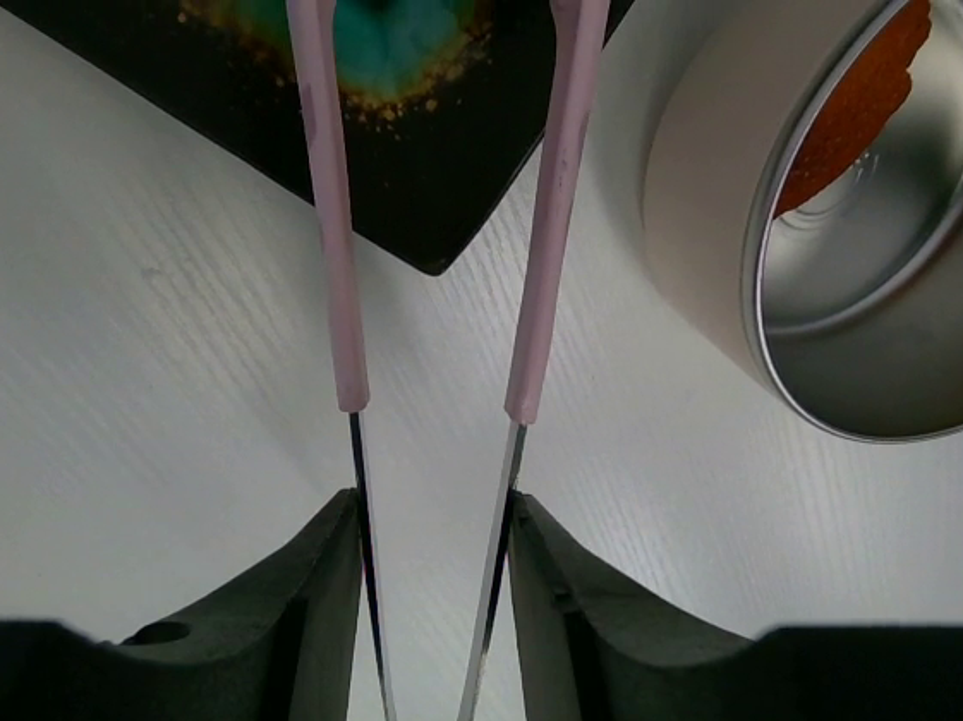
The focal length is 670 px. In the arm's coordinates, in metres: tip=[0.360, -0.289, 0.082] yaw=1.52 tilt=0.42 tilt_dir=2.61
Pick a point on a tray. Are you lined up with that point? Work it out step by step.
Tray: pixel (414, 191)
Where the gripper would land: (399, 376)
Gap right in the image ≈ 0.001 m
Gap up in the image ≈ 0.060 m
Image right, in the arm's axes = (cos(yaw), sin(yaw)) = (cos(1.52), sin(1.52)) = (0.051, 0.999)
Image up, in the arm's axes = (-sin(yaw), cos(yaw)) = (-0.999, 0.051)
Move = gap right · image right + gap up · image up = 0.001 · (0.051, 0.999) + 0.060 · (-0.999, 0.051) = (-0.060, 0.004) m
Target = tip + move = (0.360, -0.289) + (-0.060, 0.004) = (0.300, -0.285) m
Distance to move = √((-0.060)² + 0.004²) = 0.060 m
Lined up (within 0.02 m)? 0.060 ≥ 0.02, so no
